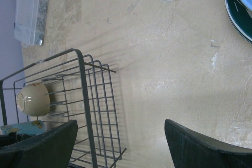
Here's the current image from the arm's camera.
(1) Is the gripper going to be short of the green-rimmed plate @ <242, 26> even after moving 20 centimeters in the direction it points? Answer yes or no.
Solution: no
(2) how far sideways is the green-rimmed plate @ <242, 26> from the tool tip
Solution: 14.9 centimeters right
